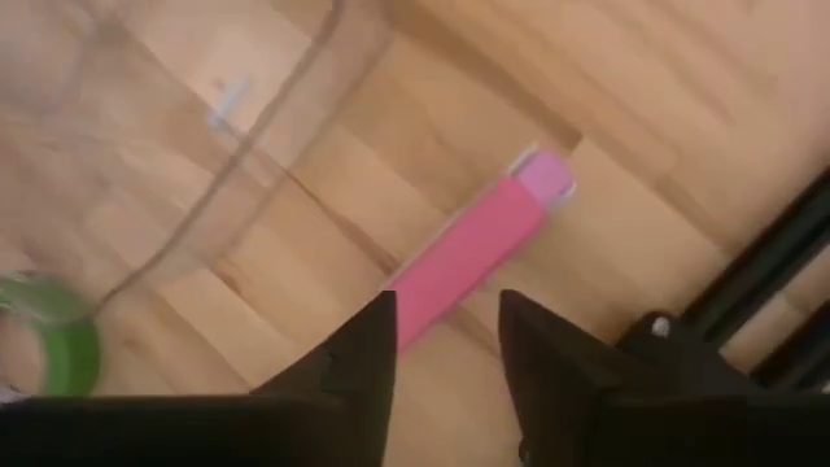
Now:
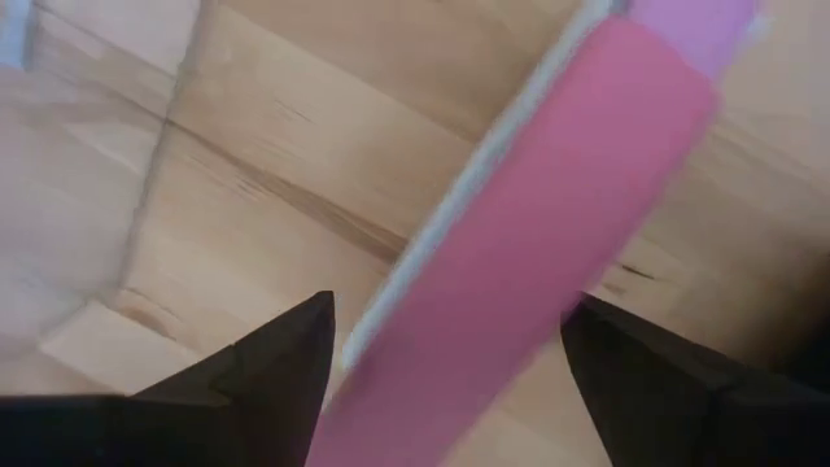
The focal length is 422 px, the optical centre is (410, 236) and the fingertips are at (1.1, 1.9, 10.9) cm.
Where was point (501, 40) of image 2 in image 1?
[470, 171]
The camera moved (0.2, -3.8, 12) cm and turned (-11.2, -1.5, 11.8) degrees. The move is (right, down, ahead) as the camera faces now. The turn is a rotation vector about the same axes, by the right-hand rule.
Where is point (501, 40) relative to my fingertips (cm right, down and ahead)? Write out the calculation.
Match in image 1: (470, 171)
Lens distortion: small
Corrected for the turn = (470, 171) rotated by (11.2, 1.5, -11.8) degrees = (461, 70)
Parallax in x = 461 - 501 = -40 px
Pixels from centre = 461 - 410 = 51 px
Depth = (focal length * move right - pixels from centre * move ahead) / parallax = (422 * 0.2 - 51 * 12) / (-40) = (84.4 - 612) / (-40) = -527.6 / (-40) = 13.2 cm
Right of the camera = (x - centre x) * depth / focal length = (501 - 410) * 13.2 / 422 = 2.8 cm
Down from the camera = (y - centre y) * depth / focal length = (40 - 236) * 13.2 / 422 = -6.1 cm
Offset = (right, down, depth) - fingertips = (2.8, -6.1, 13.2) - (1.1, 1.9, 10.9) = (1.7, -8.0, 2.3) cm
Between the fingers? no
